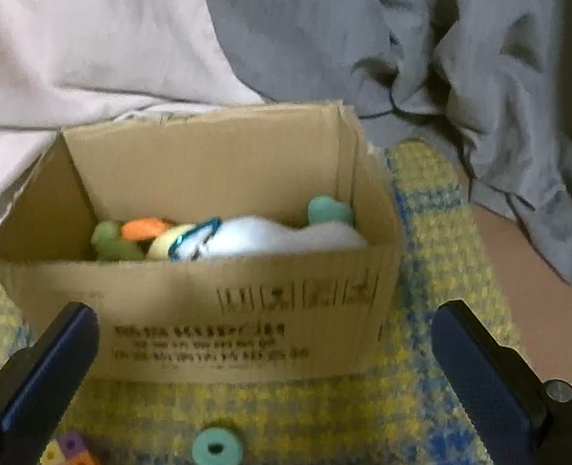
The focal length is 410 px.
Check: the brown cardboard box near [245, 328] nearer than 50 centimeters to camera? Yes.
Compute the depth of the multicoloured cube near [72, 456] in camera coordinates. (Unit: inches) Depth: 9.1 inches.
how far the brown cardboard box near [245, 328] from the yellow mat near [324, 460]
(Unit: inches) approx 4.7 inches
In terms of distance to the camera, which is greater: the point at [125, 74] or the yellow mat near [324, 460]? The point at [125, 74] is more distant.
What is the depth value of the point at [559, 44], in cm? The point at [559, 44] sits about 34.8 centimeters away.
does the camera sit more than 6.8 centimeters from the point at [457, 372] Yes.
